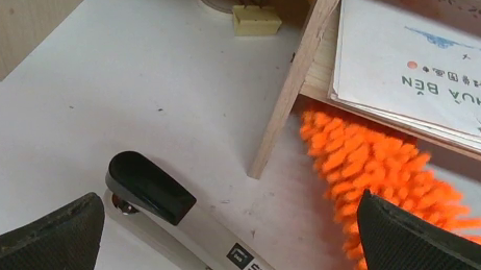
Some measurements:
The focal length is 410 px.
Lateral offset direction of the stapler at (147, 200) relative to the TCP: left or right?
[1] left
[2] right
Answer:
[1]
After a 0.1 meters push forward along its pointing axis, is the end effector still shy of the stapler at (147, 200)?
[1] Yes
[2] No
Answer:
[2]
